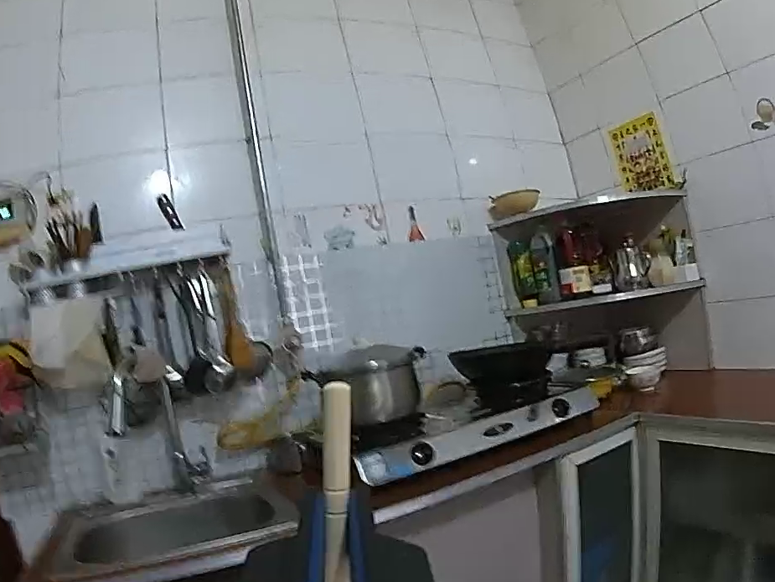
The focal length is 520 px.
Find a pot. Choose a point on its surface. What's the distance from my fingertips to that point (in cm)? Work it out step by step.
Where the fingertips would meet: at (337, 508), depth ≈ 12.9 cm
Pot: at (379, 372), depth ≈ 116.0 cm
Ahead = object depth - fingertip depth = 116.0 - 12.9 = 103.1 cm
Right of the fingertips ≈ 10.5 cm
Down from the fingertips ≈ -2.2 cm
Distance = sqrt(ahead^2 + right^2 + down^2) = sqrt(103.1^2 + 10.5^2 + (-2.2)^2) = 103.7 cm
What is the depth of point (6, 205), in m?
1.190
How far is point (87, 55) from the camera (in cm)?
128.5
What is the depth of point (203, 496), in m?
1.246
